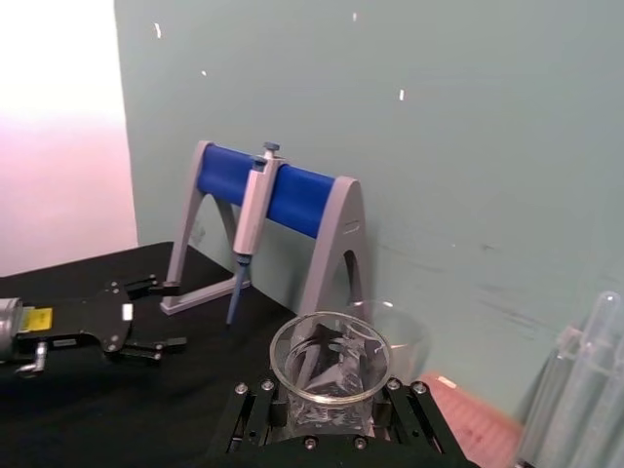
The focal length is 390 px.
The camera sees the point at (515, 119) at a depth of 0.352 m.
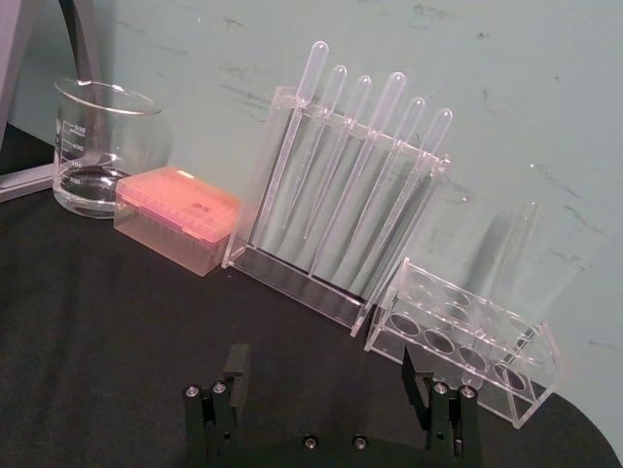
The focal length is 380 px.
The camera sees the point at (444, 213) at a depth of 0.381 m.
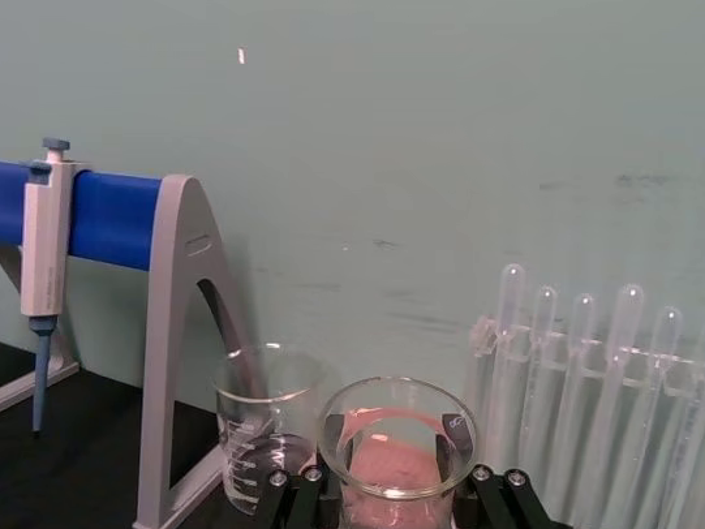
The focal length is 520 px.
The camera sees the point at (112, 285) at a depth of 0.581 m.
